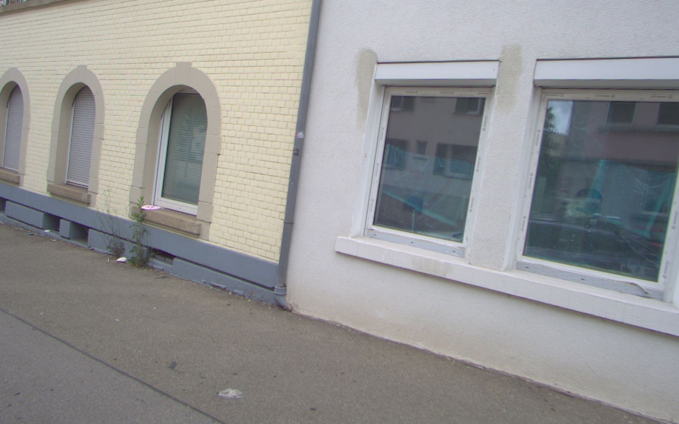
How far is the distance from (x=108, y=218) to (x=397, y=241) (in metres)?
4.71

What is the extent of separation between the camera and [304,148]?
458cm

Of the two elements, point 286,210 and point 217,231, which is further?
point 217,231

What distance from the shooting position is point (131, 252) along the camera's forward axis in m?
6.07

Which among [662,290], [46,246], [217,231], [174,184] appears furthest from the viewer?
[46,246]

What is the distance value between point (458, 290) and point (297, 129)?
2.42 m

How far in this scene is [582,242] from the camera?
11.3ft

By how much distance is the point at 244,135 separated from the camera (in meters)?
5.08

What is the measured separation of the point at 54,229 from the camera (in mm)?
7678

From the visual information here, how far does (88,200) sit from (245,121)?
352cm

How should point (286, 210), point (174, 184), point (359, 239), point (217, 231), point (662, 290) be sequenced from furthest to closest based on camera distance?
point (174, 184)
point (217, 231)
point (286, 210)
point (359, 239)
point (662, 290)

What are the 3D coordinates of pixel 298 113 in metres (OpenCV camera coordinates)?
(-0.46, -1.07, 4.69)

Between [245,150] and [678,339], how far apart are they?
4.42 metres

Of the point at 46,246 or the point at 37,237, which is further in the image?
the point at 37,237

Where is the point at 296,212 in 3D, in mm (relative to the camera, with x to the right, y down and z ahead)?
(-485, 8, 4664)

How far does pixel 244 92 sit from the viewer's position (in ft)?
16.8

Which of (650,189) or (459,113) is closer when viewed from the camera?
(650,189)

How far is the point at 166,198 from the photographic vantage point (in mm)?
6378

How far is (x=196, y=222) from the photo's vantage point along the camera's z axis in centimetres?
558

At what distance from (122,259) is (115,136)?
188 cm

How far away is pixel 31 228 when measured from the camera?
305 inches

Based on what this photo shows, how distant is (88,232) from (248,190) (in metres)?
4.04

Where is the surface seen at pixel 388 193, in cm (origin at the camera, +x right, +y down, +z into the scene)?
(51, -18, 437)
